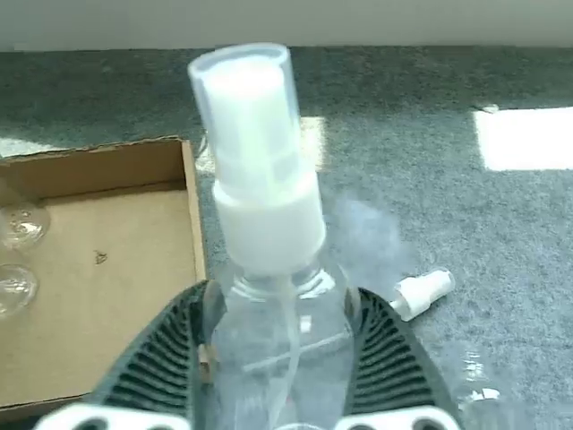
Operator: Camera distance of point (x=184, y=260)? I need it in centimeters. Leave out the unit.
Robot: 27
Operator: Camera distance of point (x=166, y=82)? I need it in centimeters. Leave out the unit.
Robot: 37
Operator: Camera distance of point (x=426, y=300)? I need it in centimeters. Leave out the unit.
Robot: 25
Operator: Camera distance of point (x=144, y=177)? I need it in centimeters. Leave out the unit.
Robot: 29
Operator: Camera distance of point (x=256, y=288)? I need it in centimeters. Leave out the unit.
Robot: 10
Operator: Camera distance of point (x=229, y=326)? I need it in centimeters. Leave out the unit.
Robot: 11
